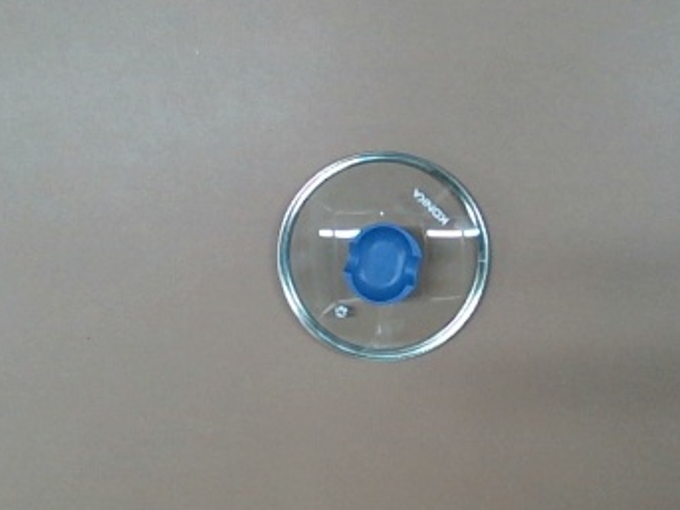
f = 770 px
the depth at the point at column 240, row 175 in inches? 25.1 inches.
How much distance separates the camera from the point at column 282, row 266 in inches? 25.2 inches.
distance the point at column 240, row 175 and the point at column 460, row 389
Give it in inches. 10.1 inches.
please estimate depth for the point at column 530, row 306
Give it in inches. 25.0 inches.
How far is the point at column 353, row 209 from me, looking through this camera in inches? 25.0 inches.
